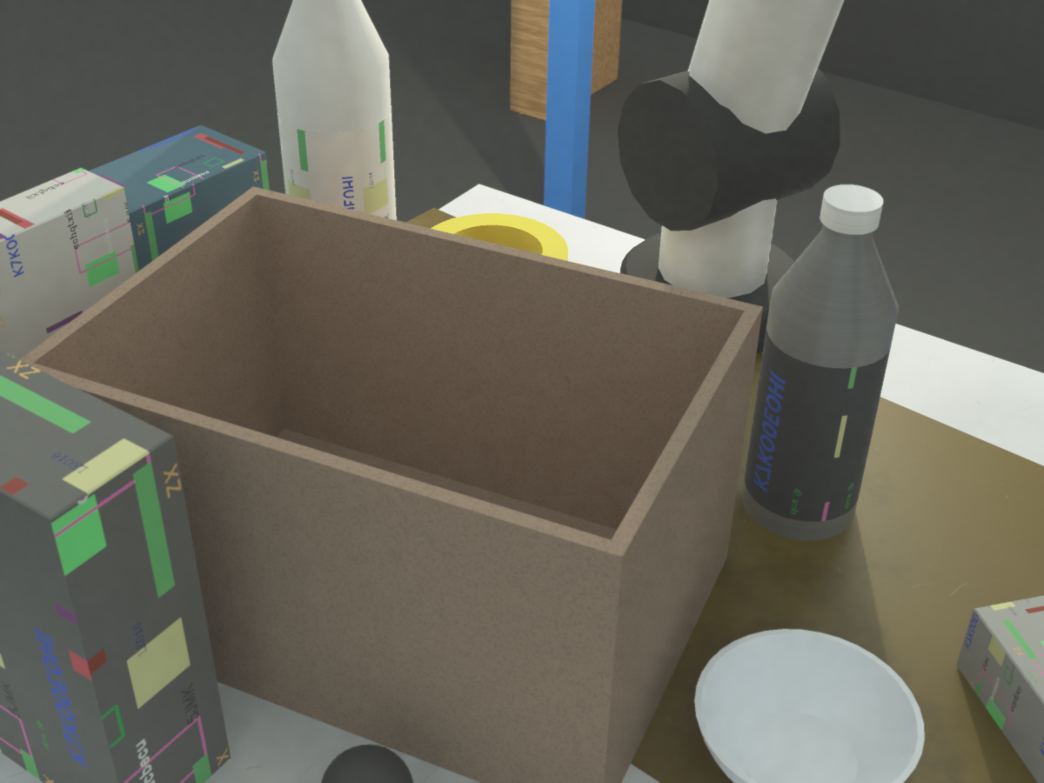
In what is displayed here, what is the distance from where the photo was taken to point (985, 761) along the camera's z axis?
64.2 cm

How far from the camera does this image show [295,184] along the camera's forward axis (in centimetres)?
89.3

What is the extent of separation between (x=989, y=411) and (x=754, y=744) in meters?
0.34

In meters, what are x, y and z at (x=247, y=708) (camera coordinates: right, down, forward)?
(-0.138, 0.159, 0.662)

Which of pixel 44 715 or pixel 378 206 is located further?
pixel 378 206

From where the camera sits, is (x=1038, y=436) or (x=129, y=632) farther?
(x=1038, y=436)

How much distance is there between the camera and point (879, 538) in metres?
0.77

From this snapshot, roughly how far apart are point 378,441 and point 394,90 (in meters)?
2.42

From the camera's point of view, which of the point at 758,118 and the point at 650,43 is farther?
the point at 650,43

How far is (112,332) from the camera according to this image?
0.66 meters

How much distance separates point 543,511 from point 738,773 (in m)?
0.23

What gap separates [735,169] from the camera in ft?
2.74

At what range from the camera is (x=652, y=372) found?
0.70 metres

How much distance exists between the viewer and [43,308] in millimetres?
705

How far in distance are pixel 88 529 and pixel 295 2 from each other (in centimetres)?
45.3

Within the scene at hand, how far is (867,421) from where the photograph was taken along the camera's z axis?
729 millimetres

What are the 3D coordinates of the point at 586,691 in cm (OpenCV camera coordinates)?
(2.8, 12.7, 55.9)
